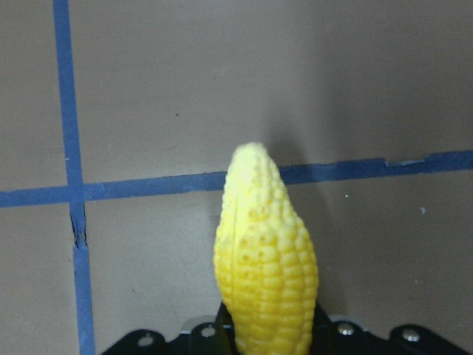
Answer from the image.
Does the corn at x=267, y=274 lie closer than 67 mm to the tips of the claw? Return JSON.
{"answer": true}

